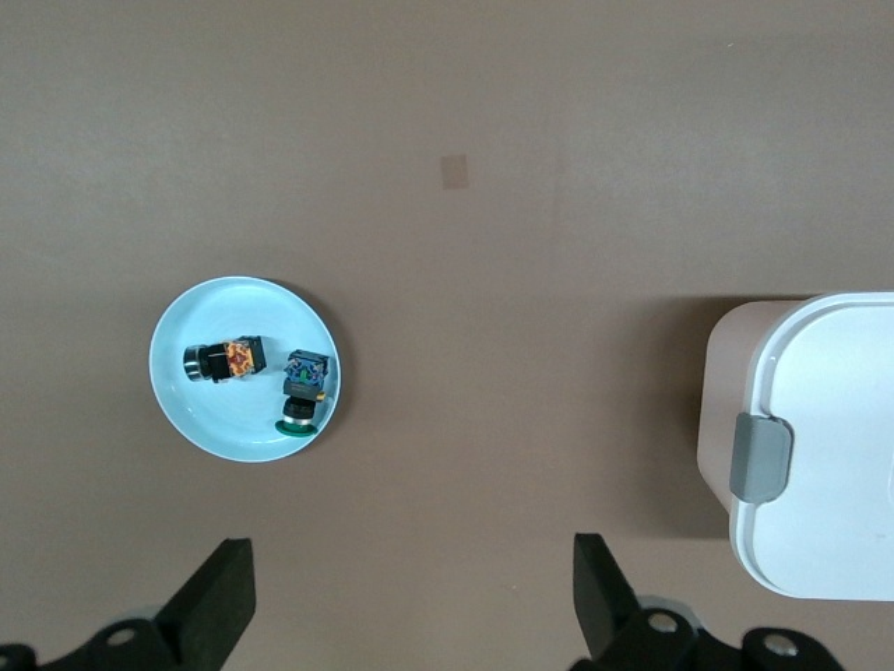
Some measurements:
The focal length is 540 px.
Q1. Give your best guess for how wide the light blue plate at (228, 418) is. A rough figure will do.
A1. 0.18 m.

